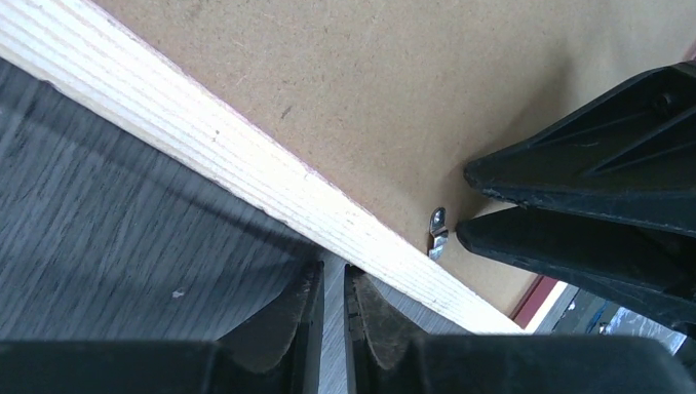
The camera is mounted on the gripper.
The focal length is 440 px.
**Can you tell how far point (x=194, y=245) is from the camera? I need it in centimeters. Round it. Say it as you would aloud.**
twelve centimetres

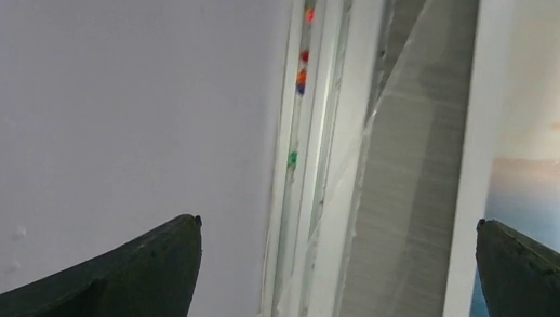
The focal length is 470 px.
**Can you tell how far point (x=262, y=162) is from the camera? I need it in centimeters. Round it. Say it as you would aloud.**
thirty-eight centimetres

